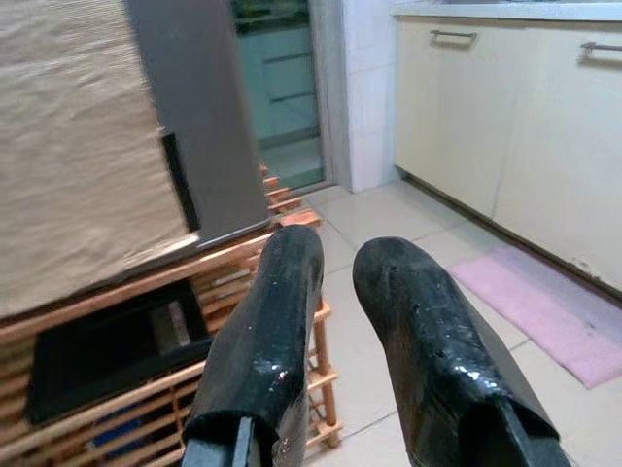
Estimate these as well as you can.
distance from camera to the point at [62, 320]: 16.9 inches.
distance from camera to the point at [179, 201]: 16.8 inches.
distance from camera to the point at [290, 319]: 2.5 inches.
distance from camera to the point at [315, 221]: 21.0 inches.
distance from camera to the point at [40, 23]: 12.4 inches.
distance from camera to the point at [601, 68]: 34.0 inches.
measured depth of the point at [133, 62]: 13.9 inches.
